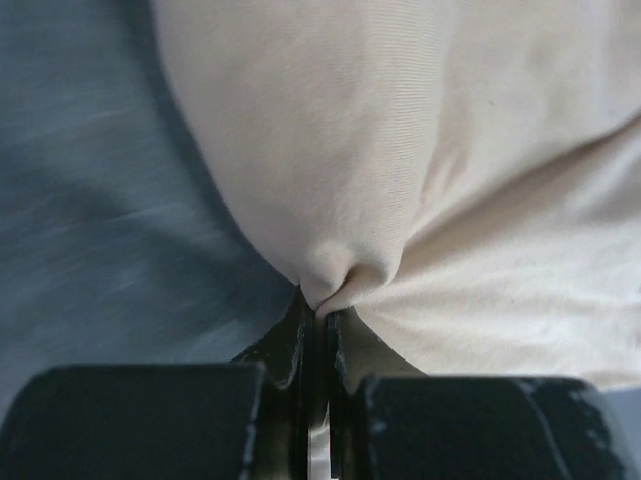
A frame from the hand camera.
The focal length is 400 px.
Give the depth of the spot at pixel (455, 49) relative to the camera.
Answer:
It's roughly 125 mm from the lens.
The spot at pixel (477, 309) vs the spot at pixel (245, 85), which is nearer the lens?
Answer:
The spot at pixel (245, 85).
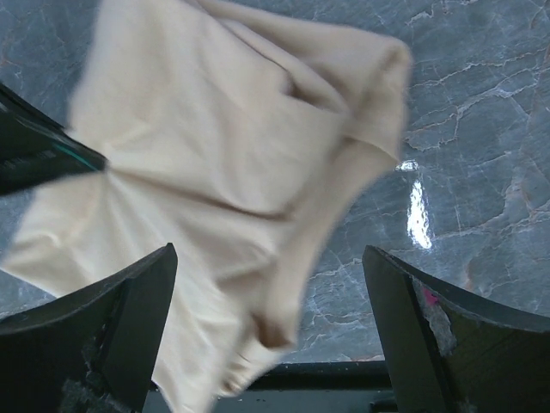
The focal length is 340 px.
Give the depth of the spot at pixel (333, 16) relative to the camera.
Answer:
It's roughly 220 mm from the lens.
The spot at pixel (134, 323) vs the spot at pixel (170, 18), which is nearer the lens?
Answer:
The spot at pixel (134, 323).
